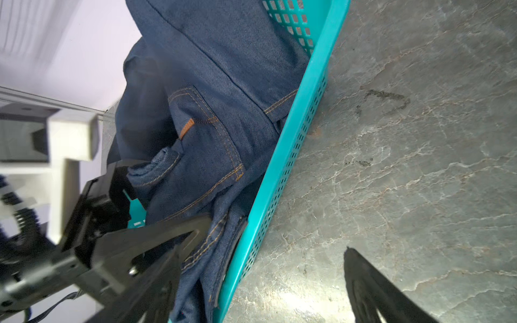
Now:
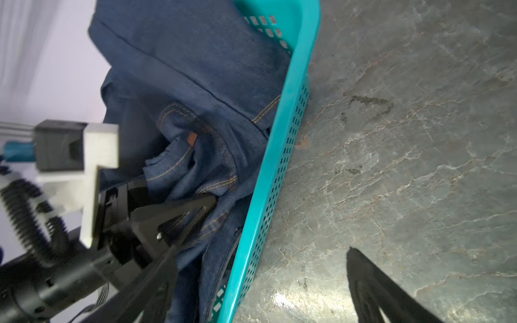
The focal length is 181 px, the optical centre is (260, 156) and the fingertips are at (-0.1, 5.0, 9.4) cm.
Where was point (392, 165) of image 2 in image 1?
[403, 159]
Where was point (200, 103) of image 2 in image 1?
[217, 85]
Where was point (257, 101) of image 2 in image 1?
[272, 93]
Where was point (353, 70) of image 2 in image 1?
[372, 65]
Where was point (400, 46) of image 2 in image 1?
[422, 44]
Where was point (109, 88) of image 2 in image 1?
[132, 63]
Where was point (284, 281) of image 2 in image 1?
[284, 266]
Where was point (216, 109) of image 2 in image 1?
[232, 93]
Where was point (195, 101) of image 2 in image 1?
[213, 82]
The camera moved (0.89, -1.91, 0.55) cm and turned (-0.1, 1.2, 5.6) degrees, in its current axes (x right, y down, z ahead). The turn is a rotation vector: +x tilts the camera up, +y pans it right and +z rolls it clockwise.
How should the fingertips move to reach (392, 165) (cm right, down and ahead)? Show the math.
In image 1: (403, 159)
Lens distortion: small
Without the rotation = (403, 159) rotated by (0.1, -1.2, -5.6) degrees = (397, 145)
Parallax in y = 145 - 165 = -20 px
Pixels from centre = 145 - 156 = -11 px
Depth = (focal length · move down - pixels from centre · move ahead) / parallax = (181 · (-1.91) - (-11) · 0.55) / (-20) = (-345.71 - (-6.05)) / (-20) = -339.66 / (-20) = 17.0 cm
Right of the camera = (x - centre x) · depth / focal length = (392 - 260) · 17.0 / 181 = 12.4 cm
Down from the camera = (y - centre y) · depth / focal length = (165 - 156) · 17.0 / 181 = 0.8 cm
Offset = (right, down, depth) - fingertips = (12.4, 0.8, 17.0) - (-0.1, 5.0, 9.4) = (12.5, -4.2, 7.6) cm
Between the fingers? no
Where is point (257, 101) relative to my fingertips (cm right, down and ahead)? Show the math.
In image 1: (272, 93)
Lens distortion: small
Without the rotation = (272, 93) rotated by (0.1, -1.2, -5.6) degrees = (262, 92)
Parallax in y = 92 - 101 = -9 px, too small to triangulate
Depth by eye ≈ 19.0 cm
Right of the camera ≈ -0.3 cm
Down from the camera ≈ -5.4 cm
Offset = (right, down, depth) - fingertips = (-0.3, -5.4, 19.0) - (-0.1, 5.0, 9.4) = (-0.2, -10.4, 9.6) cm
Between the fingers? no
